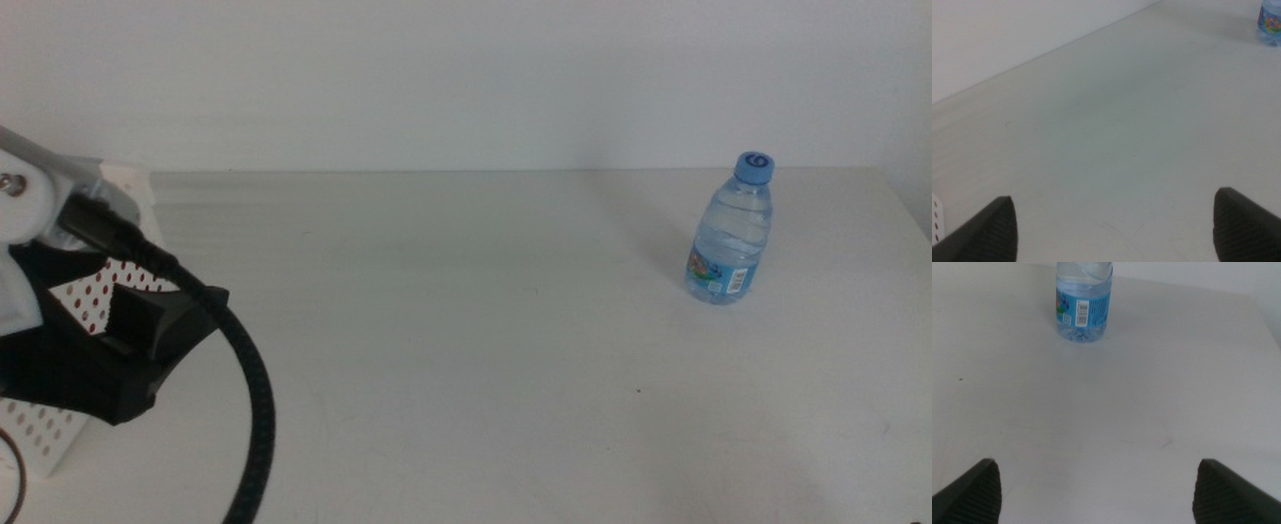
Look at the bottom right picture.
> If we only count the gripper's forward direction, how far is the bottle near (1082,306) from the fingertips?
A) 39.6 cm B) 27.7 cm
B
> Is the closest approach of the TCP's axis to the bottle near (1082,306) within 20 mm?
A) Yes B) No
B
